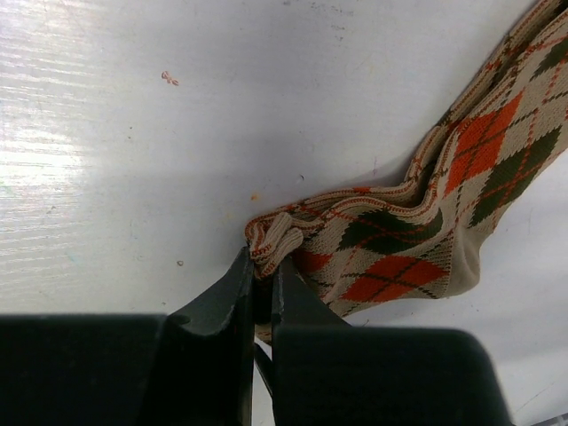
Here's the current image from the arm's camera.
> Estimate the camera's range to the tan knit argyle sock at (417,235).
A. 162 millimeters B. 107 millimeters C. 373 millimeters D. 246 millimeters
A
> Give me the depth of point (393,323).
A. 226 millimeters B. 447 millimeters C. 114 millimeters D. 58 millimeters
A
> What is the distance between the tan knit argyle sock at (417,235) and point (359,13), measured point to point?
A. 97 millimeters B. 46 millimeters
A
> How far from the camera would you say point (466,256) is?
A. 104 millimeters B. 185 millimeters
B
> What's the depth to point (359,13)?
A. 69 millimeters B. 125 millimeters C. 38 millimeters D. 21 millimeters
B
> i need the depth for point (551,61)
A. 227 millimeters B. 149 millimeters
B
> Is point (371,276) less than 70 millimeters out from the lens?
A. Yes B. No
B
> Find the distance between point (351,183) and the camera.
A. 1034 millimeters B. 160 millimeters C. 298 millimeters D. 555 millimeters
B
